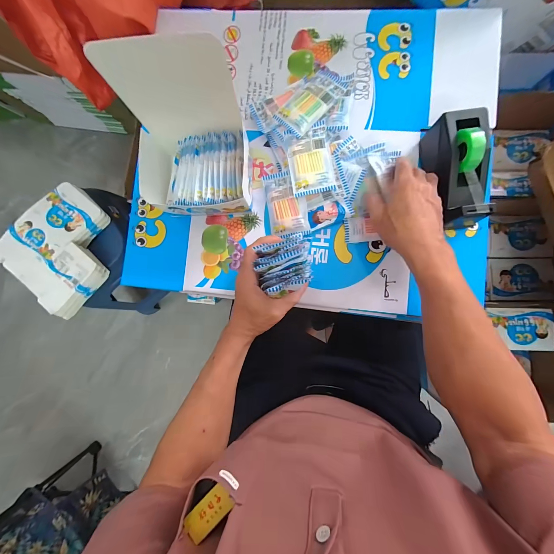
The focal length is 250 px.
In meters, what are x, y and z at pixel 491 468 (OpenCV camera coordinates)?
(0.209, 0.187, 0.240)

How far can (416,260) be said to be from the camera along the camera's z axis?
0.29 metres

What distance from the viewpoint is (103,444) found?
1.07 metres

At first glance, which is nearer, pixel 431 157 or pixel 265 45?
pixel 431 157

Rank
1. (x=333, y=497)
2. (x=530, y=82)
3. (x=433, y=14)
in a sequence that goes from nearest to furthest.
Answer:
(x=333, y=497), (x=433, y=14), (x=530, y=82)

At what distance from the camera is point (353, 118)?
411 millimetres

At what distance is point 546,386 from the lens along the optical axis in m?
0.61

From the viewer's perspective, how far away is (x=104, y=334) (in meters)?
1.11

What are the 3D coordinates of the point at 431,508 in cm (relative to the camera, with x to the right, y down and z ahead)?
(12.5, 18.8, 20.0)

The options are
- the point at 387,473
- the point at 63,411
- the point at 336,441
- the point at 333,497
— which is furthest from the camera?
the point at 63,411

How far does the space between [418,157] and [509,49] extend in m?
0.42

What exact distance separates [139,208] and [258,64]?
32.6 cm

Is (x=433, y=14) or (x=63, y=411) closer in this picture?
(x=433, y=14)

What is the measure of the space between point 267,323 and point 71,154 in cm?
147.7

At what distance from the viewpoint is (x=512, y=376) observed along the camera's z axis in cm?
25.9

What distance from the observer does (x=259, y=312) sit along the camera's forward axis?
1.101 feet

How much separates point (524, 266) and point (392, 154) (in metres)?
0.50

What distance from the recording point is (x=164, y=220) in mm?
425

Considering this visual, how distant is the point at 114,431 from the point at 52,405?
0.985 feet

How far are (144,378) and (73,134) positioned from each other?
3.811 feet

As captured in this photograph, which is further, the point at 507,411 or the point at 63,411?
the point at 63,411

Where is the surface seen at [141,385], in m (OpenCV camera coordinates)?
(-0.591, 0.474, 1.071)

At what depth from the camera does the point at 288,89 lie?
0.40 m
